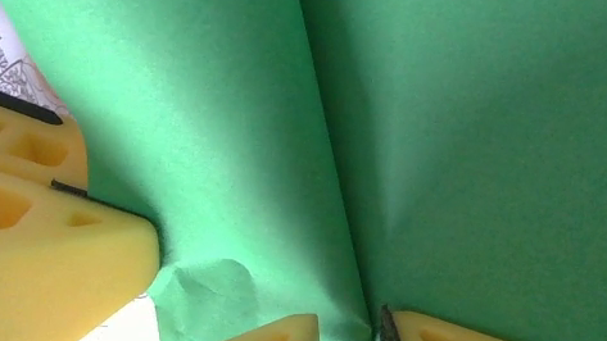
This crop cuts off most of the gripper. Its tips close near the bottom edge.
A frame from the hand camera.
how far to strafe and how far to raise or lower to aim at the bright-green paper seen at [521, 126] 2.4 centimetres to the right / 4.4 centimetres up
